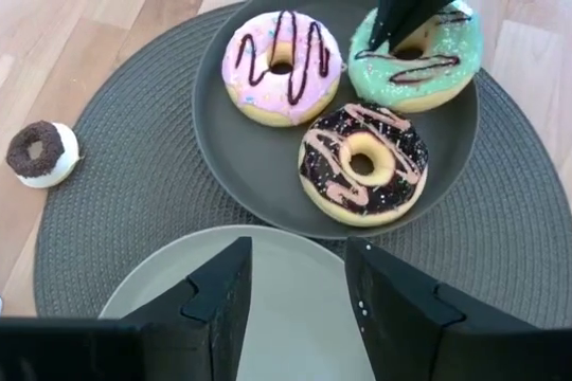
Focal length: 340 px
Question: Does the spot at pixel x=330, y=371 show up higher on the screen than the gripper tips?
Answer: No.

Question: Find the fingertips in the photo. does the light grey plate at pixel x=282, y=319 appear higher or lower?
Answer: Lower.

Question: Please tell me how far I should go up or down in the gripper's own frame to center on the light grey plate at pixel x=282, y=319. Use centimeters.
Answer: 9.4 centimeters down.

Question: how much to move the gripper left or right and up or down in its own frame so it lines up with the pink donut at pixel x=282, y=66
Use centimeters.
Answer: 0.6 centimeters right, 5.8 centimeters up.

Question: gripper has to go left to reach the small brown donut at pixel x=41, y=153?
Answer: Yes.

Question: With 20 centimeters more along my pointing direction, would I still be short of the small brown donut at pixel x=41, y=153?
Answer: No.

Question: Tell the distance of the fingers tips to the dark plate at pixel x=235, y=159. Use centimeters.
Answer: Roughly 14.0 centimeters.

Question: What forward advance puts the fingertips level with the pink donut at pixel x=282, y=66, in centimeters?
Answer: Roughly 16.0 centimeters.

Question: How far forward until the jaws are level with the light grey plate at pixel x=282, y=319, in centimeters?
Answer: Roughly 8.1 centimeters.

